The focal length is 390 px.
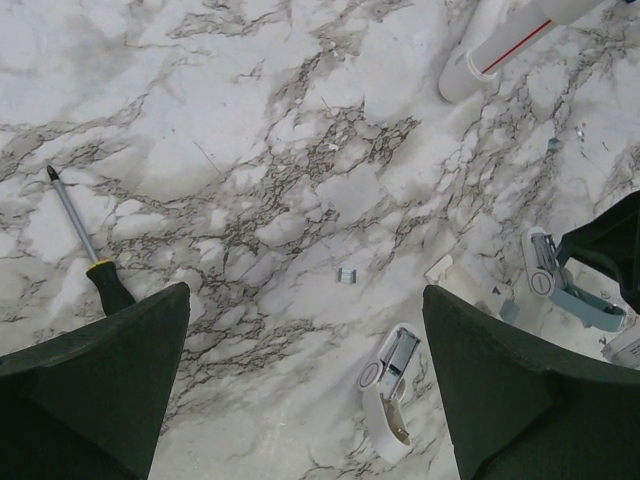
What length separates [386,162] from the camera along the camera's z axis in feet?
1.124

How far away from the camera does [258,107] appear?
314 millimetres

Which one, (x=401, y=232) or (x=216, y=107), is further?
(x=401, y=232)

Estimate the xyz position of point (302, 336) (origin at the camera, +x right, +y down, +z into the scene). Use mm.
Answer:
(-16, 70, 298)

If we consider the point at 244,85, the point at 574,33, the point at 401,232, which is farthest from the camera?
the point at 574,33

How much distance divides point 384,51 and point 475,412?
34.1 centimetres

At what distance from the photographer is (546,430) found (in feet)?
0.222

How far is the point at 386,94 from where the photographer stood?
0.353 m

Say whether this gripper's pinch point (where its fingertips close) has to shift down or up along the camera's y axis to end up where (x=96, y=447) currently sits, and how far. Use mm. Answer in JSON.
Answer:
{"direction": "down", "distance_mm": 27}

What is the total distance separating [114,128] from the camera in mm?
278

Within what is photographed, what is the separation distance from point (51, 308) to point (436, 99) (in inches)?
13.97

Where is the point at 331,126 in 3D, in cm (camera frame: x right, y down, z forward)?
(0.7, -10.0, 33.1)

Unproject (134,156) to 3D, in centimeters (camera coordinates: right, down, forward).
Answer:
(-13.5, -6.3, 27.9)

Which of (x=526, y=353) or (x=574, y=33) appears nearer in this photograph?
(x=526, y=353)

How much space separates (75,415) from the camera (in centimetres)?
8.1

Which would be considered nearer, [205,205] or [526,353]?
[526,353]

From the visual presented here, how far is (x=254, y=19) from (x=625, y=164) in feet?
1.397

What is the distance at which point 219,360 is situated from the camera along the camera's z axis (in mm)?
277

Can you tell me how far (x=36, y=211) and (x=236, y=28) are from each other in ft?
0.670

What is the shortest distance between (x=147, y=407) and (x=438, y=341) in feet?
0.304

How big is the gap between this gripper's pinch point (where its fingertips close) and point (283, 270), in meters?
0.153

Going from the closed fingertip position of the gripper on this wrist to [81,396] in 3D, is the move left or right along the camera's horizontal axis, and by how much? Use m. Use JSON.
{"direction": "left", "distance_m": 0.045}

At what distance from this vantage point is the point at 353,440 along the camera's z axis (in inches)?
11.73

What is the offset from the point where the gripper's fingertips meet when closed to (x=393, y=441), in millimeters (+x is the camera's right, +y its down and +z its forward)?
(49, 100, 86)

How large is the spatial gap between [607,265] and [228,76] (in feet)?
1.047

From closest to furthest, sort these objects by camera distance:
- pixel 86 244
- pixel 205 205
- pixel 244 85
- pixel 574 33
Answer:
pixel 86 244 < pixel 205 205 < pixel 244 85 < pixel 574 33

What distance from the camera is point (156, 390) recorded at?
0.393ft
